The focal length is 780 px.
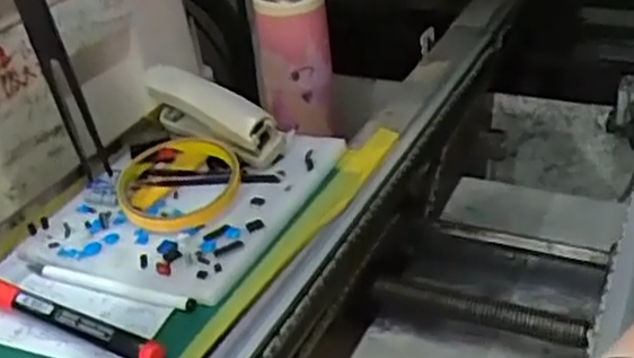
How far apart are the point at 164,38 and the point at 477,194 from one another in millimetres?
317

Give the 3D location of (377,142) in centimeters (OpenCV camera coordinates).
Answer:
(4.6, -2.8, 59.5)

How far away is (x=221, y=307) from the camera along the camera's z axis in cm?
45.6

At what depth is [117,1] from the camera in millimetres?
649

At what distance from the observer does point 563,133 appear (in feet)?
2.549

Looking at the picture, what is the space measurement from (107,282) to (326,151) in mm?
181

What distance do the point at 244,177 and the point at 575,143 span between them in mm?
387

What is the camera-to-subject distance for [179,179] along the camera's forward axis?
0.554 metres

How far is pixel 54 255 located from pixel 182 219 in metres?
0.084

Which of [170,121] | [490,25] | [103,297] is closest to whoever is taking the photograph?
[103,297]

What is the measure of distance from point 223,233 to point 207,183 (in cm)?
5.9

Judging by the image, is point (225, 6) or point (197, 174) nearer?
point (197, 174)

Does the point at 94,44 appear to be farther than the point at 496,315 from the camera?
Yes

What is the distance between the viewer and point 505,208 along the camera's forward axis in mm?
692

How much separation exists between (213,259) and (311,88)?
0.262 metres

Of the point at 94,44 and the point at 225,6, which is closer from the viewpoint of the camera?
the point at 94,44

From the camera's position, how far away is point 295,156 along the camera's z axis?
0.568 m

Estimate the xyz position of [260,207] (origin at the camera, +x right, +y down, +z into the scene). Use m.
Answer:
(-0.038, 0.019, 0.521)

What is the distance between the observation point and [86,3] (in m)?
0.621

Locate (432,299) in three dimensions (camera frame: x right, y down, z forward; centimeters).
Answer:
(8.4, 8.8, 56.6)

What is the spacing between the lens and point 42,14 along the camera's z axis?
20.50 inches

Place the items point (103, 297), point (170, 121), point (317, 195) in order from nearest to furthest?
point (103, 297) → point (317, 195) → point (170, 121)

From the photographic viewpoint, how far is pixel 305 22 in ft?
2.152
